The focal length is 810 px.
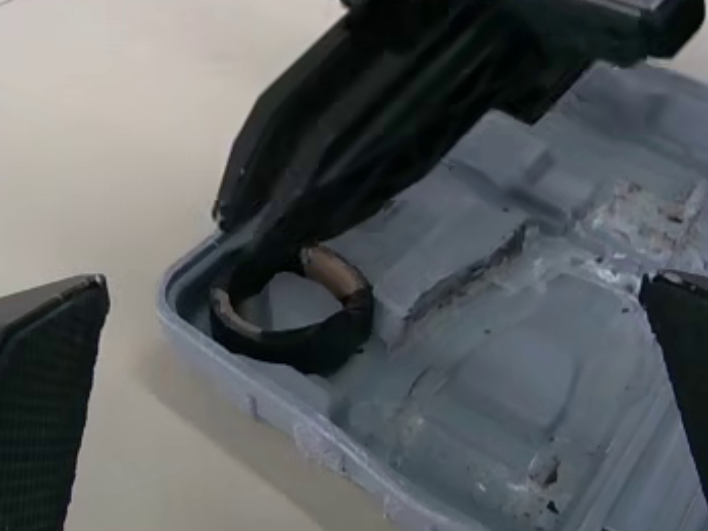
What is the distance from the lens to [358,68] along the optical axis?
18.0 centimetres

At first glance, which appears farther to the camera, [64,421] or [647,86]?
[647,86]

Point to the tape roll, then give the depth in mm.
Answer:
(298, 327), 204 mm

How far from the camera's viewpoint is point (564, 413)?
202 millimetres

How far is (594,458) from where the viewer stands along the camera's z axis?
0.632 ft

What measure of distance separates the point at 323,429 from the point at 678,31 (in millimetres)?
115

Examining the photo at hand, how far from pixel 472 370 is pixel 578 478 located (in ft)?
0.124

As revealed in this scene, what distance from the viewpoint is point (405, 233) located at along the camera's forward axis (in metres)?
0.230

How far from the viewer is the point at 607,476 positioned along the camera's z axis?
17.9 cm

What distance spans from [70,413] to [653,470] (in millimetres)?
135

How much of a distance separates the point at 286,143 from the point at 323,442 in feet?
0.224

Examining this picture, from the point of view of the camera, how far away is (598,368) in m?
0.210

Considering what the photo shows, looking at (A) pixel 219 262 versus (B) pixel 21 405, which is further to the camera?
(A) pixel 219 262

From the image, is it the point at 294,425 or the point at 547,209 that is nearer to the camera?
the point at 294,425

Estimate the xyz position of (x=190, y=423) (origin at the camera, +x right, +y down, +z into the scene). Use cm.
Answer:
(-4.3, 4.1, 20.9)

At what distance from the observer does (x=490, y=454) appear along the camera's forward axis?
194mm

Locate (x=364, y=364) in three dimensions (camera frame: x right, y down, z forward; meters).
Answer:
(0.002, 0.026, 0.209)

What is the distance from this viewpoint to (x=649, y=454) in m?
0.181
